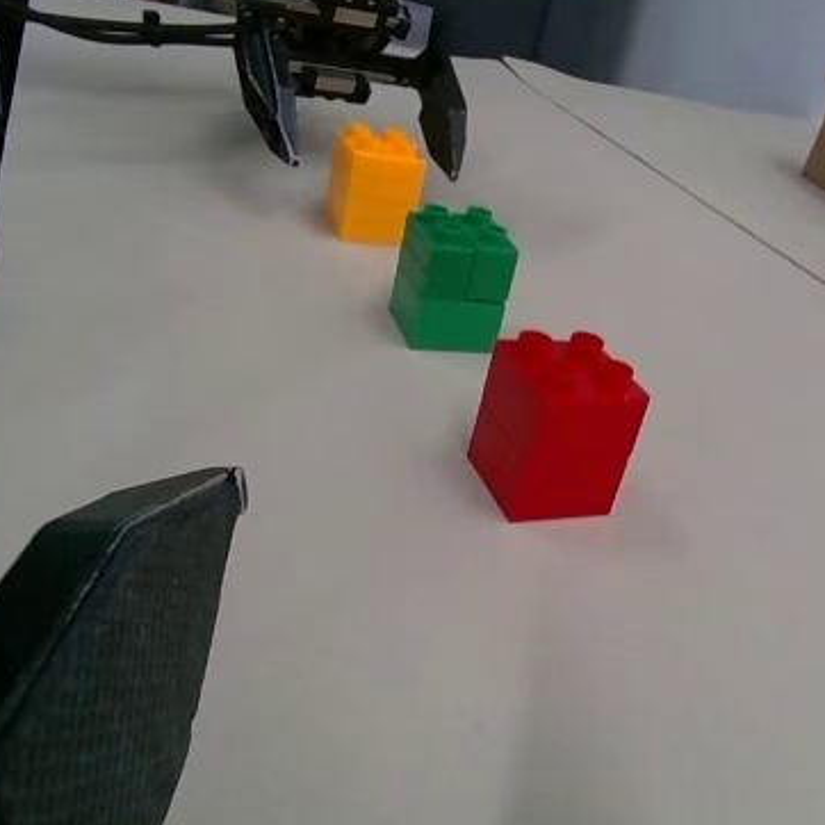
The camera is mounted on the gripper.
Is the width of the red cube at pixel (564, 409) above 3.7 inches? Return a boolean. false
